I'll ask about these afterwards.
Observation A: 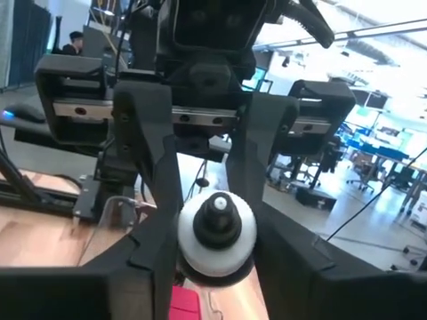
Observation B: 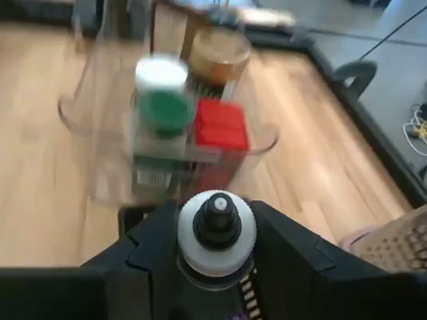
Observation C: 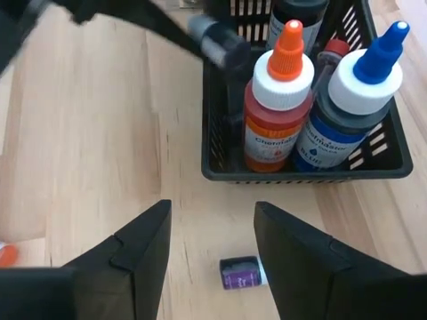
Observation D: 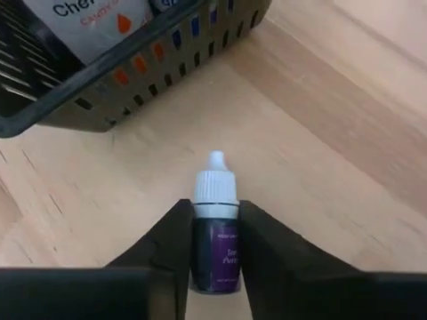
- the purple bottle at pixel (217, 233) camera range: 9.0 cm
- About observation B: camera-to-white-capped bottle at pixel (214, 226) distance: 8.5 cm
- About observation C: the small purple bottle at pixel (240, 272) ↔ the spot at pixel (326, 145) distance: 9.2 cm
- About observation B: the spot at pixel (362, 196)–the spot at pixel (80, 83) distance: 39.0 cm
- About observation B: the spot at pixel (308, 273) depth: 6.3 cm
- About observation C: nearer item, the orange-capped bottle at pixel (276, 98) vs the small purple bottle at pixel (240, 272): the orange-capped bottle
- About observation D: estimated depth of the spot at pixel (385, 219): 10.5 cm
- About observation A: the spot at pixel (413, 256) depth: 361.8 cm
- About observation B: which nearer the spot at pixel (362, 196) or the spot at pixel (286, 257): the spot at pixel (286, 257)
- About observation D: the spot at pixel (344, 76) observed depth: 11.6 cm
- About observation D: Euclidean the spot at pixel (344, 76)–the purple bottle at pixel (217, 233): 7.9 cm
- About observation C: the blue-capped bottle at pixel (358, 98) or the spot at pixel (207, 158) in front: the blue-capped bottle at pixel (358, 98)
